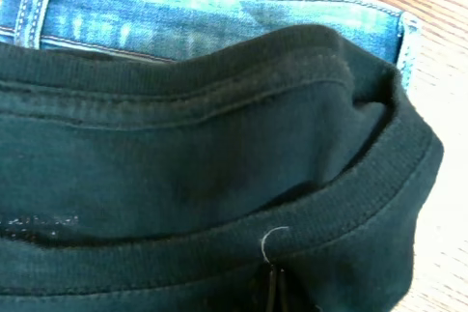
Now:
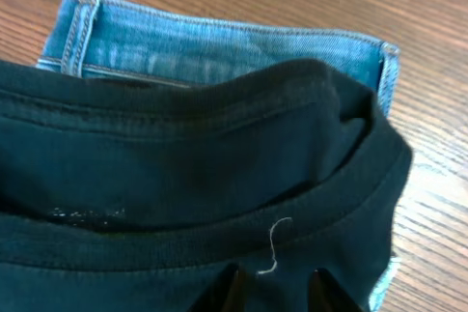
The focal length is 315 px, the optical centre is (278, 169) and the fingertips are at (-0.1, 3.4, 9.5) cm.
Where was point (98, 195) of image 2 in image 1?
[45, 198]
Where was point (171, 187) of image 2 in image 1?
[138, 190]
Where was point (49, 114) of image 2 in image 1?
out of view
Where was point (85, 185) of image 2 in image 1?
[26, 188]
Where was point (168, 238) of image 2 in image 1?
[133, 253]
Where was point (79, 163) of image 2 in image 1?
[17, 159]
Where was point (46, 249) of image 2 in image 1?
out of view
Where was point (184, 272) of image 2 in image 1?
[155, 294]
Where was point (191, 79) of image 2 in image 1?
[171, 55]
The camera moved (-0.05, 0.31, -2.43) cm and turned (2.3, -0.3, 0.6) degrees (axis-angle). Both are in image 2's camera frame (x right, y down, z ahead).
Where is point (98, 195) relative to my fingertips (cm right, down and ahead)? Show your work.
In image 1: (45, 198)
Lens distortion: small
Corrected for the turn = (45, 198) rotated by (-2.3, 0.3, -0.6) degrees = (47, 213)
Parallax in x = 47 - 98 = -51 px
Pixels from centre = 47 - 278 = -231 px
Depth = (focal length * move right - pixels from centre * move ahead) / parallax = (315 * (-0.05) - (-231) * (-2.43)) / (-51) = (-15.75 - 561.33) / (-51) = -577.08 / (-51) = 11.3 cm
Right of the camera = (x - centre x) * depth / focal length = (98 - 278) * 11.3 / 315 = -6.5 cm
Down from the camera = (y - centre y) * depth / focal length = (195 - 169) * 11.3 / 315 = 0.9 cm
From the fingertips = (right, down, depth) - fingertips = (-6.5, 0.9, 11.3) - (-0.1, 3.4, 9.5) = (-6.4, -2.5, 1.8) cm
Between the fingers? no
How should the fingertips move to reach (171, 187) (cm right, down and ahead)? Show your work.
In image 1: (138, 190)
Lens distortion: small
Corrected for the turn = (138, 190) rotated by (-2.3, 0.3, -0.6) degrees = (140, 204)
Parallax in x = 140 - 171 = -31 px
Pixels from centre = 140 - 278 = -138 px
Depth = (focal length * move right - pixels from centre * move ahead) / parallax = (315 * (-0.05) - (-138) * (-2.43)) / (-31) = (-15.75 - 335.34) / (-31) = -351.09 / (-31) = 11.3 cm
Right of the camera = (x - centre x) * depth / focal length = (171 - 278) * 11.3 / 315 = -3.8 cm
Down from the camera = (y - centre y) * depth / focal length = (187 - 169) * 11.3 / 315 = 0.6 cm
From the fingertips = (right, down, depth) - fingertips = (-3.8, 0.6, 11.3) - (-0.1, 3.4, 9.5) = (-3.7, -2.8, 1.8) cm
Between the fingers? no
